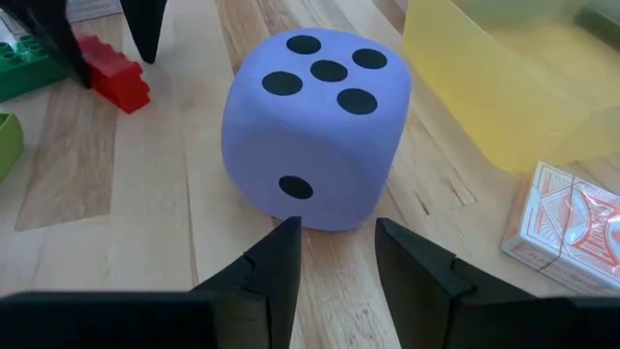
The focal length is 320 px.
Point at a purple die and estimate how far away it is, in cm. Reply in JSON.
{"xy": [316, 126], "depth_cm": 12.3}
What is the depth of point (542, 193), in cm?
18.7
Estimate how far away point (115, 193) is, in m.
0.185
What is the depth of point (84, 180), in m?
0.189
